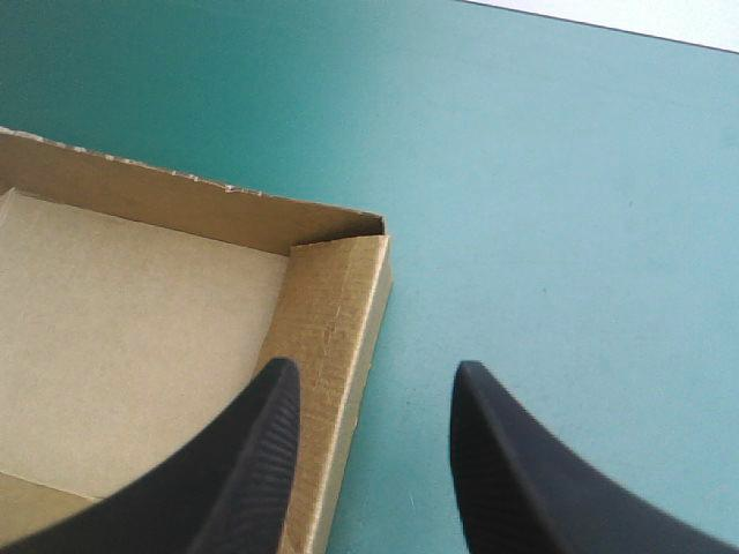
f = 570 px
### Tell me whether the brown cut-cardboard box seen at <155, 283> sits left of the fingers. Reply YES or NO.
YES

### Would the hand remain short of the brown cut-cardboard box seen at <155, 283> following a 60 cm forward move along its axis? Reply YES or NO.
NO

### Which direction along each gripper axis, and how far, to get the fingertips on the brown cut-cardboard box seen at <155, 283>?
left by 14.8 cm / down by 8.7 cm / forward by 25.5 cm

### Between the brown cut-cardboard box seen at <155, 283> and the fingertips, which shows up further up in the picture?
the brown cut-cardboard box seen at <155, 283>

